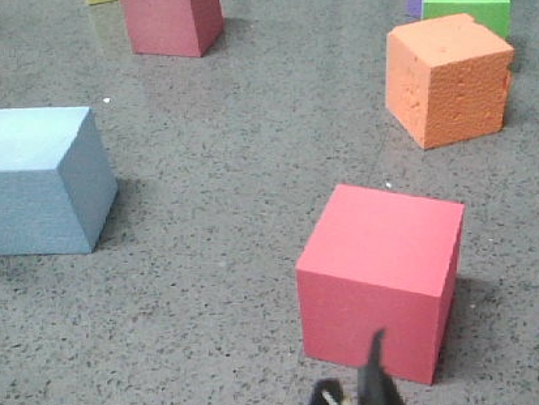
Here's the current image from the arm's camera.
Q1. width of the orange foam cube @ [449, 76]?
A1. About 8.4 centimetres across.

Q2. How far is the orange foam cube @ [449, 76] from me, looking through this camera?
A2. Looks like 39.9 centimetres.

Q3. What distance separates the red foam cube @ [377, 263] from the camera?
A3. Depth: 26.7 centimetres.

